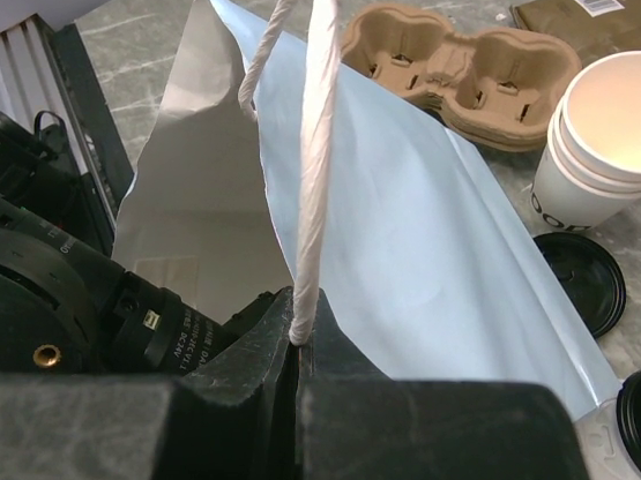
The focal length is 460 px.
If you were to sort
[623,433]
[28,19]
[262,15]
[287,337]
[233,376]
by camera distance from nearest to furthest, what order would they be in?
[233,376], [287,337], [623,433], [262,15], [28,19]

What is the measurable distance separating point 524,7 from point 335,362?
0.50m

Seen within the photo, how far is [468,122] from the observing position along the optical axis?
1.265ft

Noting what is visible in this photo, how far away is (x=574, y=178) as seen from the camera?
30.2cm

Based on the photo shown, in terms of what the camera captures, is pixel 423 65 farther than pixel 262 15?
No

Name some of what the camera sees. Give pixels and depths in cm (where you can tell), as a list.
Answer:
- light blue paper bag (404, 197)
- brown moulded-pulp carrier (452, 66): 40.2 cm
- loose black lid (583, 275): 37.4 cm

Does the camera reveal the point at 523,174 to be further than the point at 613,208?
Yes

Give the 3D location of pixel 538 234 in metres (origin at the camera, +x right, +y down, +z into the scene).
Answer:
(0.194, -0.005, 0.402)

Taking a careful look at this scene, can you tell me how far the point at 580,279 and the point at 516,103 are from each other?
0.17m

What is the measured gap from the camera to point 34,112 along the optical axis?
0.56 m

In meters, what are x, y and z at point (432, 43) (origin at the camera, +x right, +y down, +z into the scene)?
(0.107, -0.188, 0.433)

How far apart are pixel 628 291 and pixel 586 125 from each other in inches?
6.80

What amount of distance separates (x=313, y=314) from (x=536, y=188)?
336mm

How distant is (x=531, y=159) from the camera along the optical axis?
1.402 ft

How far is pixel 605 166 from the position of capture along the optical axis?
0.27 m

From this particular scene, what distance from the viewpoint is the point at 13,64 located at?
0.59 m

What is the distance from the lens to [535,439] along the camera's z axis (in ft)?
0.10

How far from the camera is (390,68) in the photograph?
0.46 m
